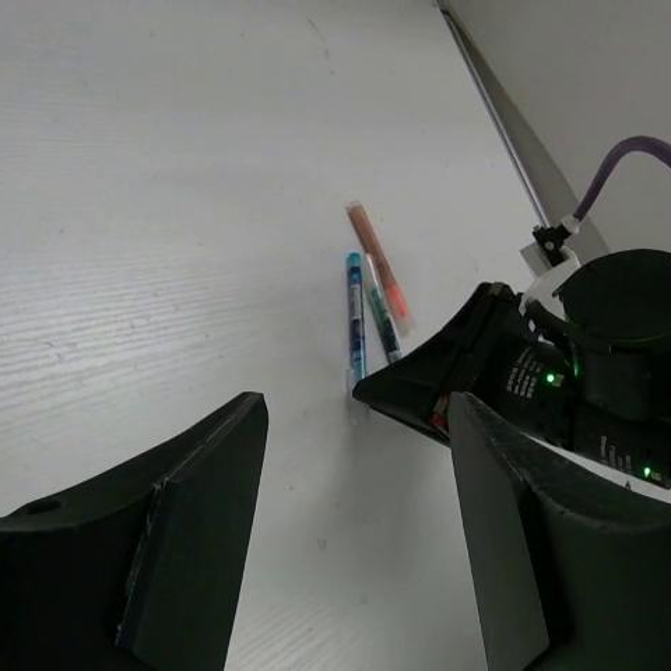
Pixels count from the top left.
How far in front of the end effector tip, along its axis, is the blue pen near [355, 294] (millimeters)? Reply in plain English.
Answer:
The along-axis distance from the fingertips to the blue pen near [355, 294] works out to 215 millimeters.
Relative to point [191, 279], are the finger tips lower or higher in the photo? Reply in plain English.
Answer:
The finger tips are lower in the photo.
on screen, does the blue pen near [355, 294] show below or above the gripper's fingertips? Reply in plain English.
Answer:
In the 2D image, the blue pen near [355, 294] is above the gripper's fingertips.
